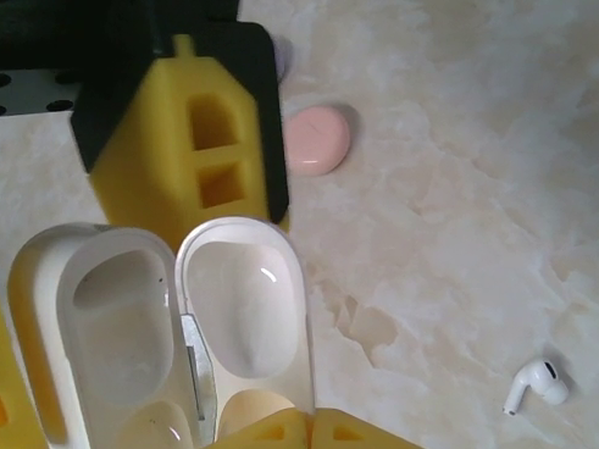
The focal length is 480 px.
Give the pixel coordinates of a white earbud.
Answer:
(539, 386)

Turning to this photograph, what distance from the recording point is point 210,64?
8.8 cm

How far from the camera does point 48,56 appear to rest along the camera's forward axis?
0.11m

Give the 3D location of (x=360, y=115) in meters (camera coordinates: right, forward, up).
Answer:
(0.042, 0.335, 0.075)

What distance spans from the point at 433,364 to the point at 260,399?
0.639 feet

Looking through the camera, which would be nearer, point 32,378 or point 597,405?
point 32,378

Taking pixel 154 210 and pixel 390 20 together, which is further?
pixel 390 20

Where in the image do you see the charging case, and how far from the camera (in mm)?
[114,322], 78 mm

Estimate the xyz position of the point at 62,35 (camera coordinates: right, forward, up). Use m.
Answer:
(-0.050, 0.104, 0.040)

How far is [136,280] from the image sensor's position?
80 millimetres

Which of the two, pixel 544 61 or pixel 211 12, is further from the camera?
pixel 544 61

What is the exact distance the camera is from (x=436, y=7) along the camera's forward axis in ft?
1.12

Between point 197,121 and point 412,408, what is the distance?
0.22 meters

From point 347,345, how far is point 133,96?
0.22 m

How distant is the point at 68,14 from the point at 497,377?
9.37 inches

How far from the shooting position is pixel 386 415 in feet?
0.84

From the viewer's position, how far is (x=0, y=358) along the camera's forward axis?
70 millimetres

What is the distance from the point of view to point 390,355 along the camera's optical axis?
0.876 ft

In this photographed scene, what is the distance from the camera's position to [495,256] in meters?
0.26
